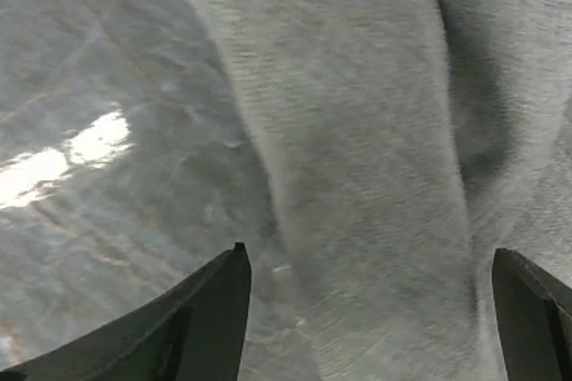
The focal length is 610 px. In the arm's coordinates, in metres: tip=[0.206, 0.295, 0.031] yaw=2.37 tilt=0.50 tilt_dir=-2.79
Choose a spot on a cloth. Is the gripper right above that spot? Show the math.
Cloth: pixel (568, 37)
Spot straight below the gripper: (370, 266)
Gap right in the image: about 0.052 m
Gap up in the image: about 0.052 m
Image right, in the arm's axes = (cos(yaw), sin(yaw)) = (cos(2.37), sin(2.37)) = (-0.717, 0.697)
Image up, in the arm's axes = (-sin(yaw), cos(yaw)) = (-0.697, -0.717)
Move = gap right * image right + gap up * image up = 0.052 * (-0.717, 0.697) + 0.052 * (-0.697, -0.717) = (-0.074, -0.001) m
New position = tip + move = (0.206, 0.295) + (-0.074, -0.001) = (0.132, 0.294) m
Distance to move = sqrt((-0.074)^2 + (-0.001)^2) = 0.074 m
Lined up (within 0.02 m)? 0.074 >= 0.02, so no
